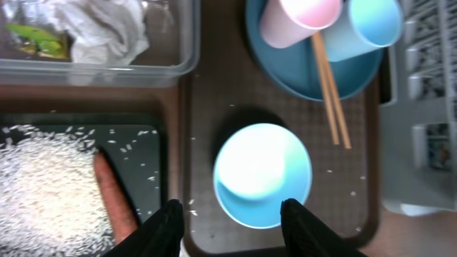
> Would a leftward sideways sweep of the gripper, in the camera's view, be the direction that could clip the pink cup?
No.
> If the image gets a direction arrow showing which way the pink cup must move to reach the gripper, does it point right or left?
Left.
